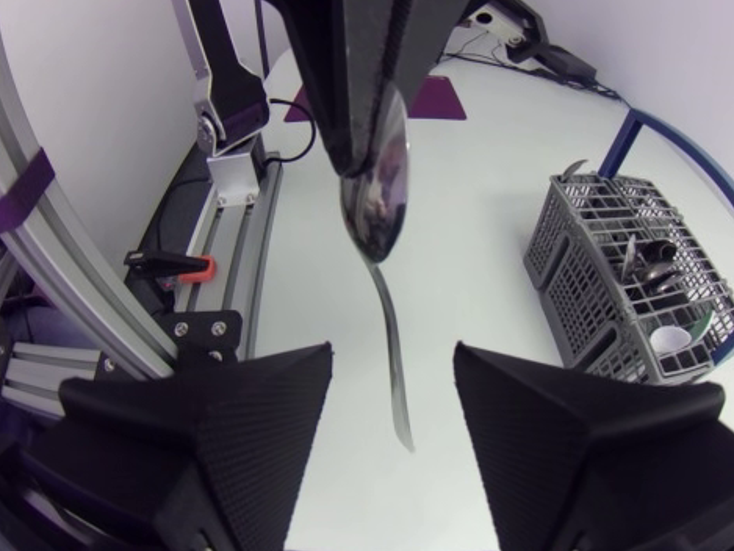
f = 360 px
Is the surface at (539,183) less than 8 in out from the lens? no
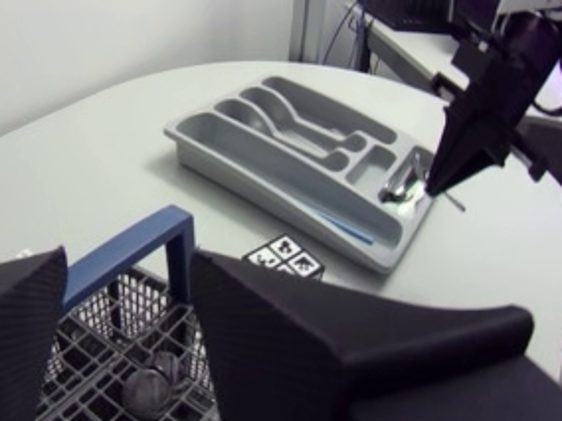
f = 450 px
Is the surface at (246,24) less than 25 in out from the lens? no
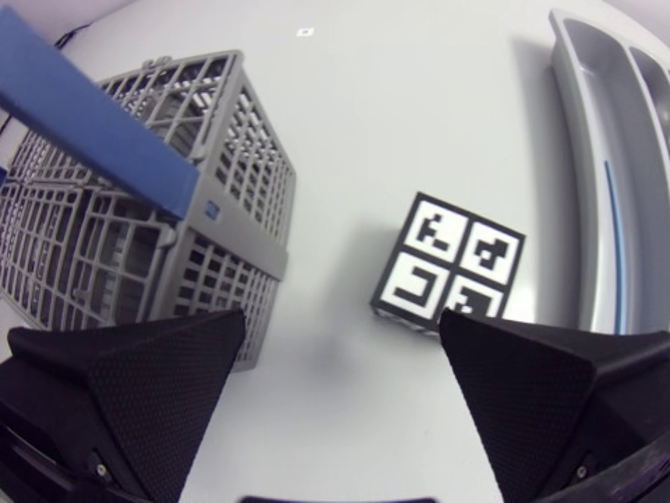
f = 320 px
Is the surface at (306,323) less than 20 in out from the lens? yes
